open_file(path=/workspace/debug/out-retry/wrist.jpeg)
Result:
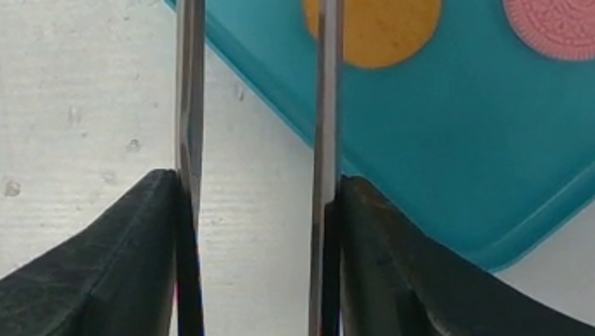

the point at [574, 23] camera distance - 22.4 centimetres
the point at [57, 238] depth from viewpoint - 24.8 centimetres
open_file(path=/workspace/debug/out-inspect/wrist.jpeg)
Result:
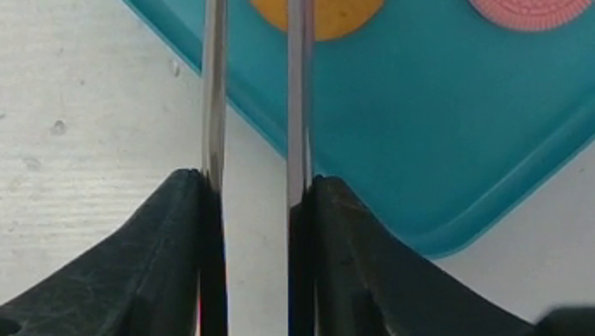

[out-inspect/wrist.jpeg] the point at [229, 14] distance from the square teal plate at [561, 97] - 10.3 centimetres
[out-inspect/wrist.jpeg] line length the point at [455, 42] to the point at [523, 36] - 2.0 centimetres
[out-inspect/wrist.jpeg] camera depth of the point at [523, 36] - 22.1 centimetres
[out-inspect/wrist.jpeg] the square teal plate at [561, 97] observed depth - 22.8 centimetres
